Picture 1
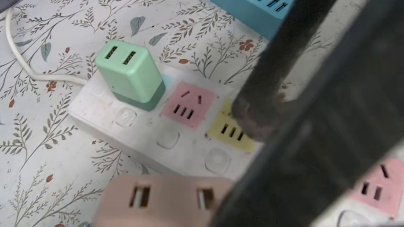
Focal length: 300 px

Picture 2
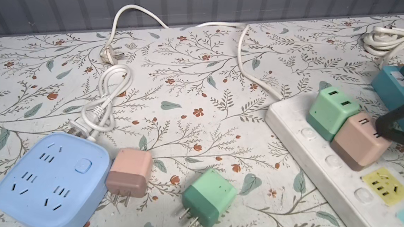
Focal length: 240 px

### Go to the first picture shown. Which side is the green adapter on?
left

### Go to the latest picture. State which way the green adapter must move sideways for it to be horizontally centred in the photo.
left

